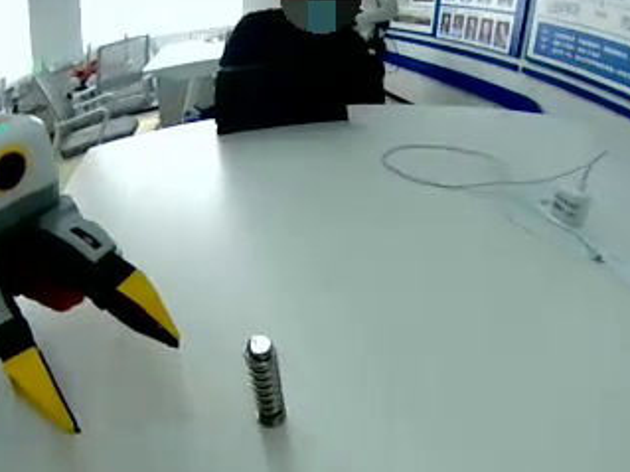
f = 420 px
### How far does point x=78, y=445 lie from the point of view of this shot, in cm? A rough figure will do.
20 centimetres.

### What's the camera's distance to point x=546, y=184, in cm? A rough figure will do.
52 centimetres.

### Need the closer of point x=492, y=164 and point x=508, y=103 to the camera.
Point x=492, y=164.

